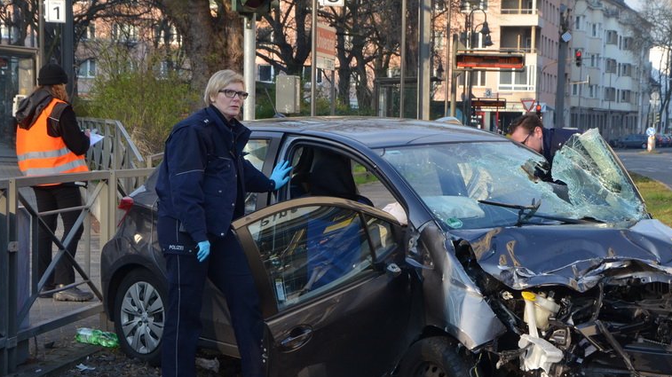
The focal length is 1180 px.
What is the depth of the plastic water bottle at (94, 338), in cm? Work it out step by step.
Edge pixels: (75, 334), (118, 341)
Real size ≈ 33.2 cm
Size in pixels = √((118 − 75)² + (341 − 334)²) = 44 px
Distance from the camera = focal length × real size ÷ size in pixels = 1180 × 33.2 ÷ 44 = 890.4 cm
